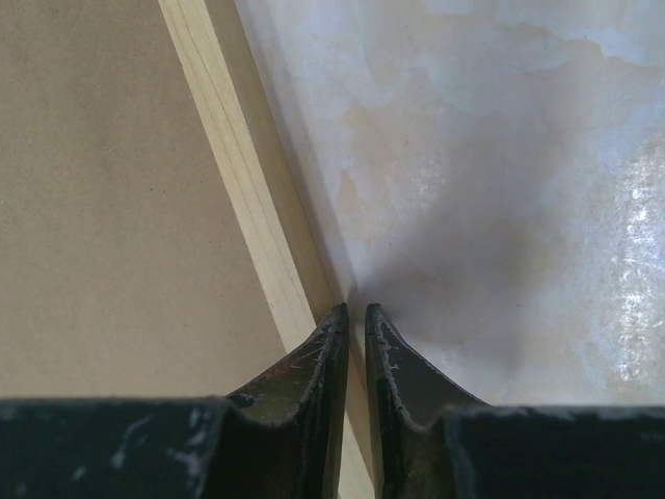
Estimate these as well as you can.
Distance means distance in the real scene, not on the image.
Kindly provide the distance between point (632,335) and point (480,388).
4.8 cm
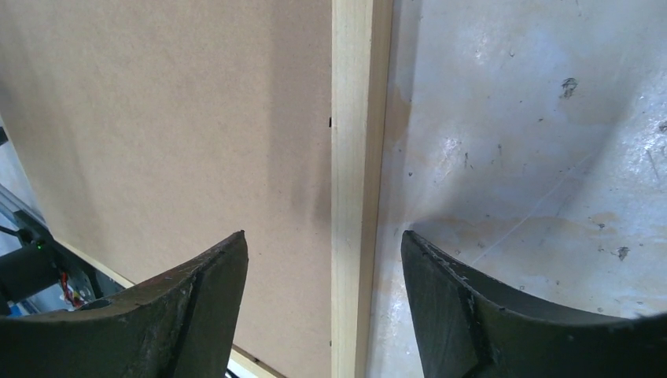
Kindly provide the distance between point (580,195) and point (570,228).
1.2 cm
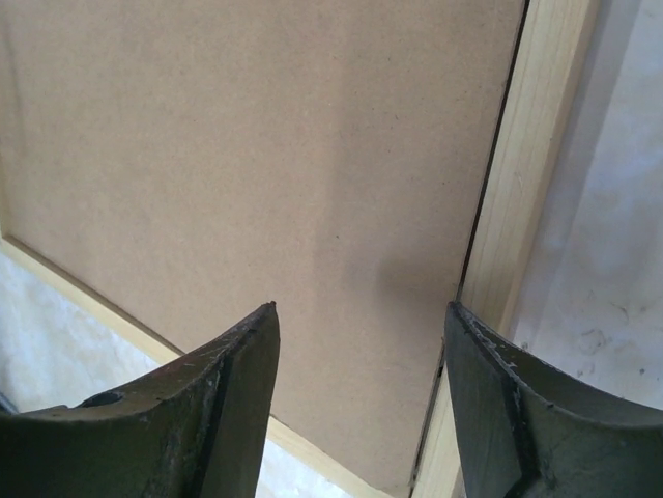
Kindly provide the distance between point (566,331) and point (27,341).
48.8 cm
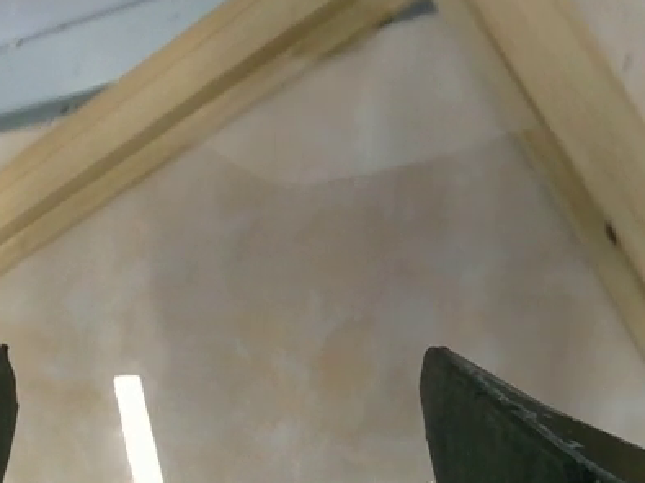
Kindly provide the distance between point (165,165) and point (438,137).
7.1 cm
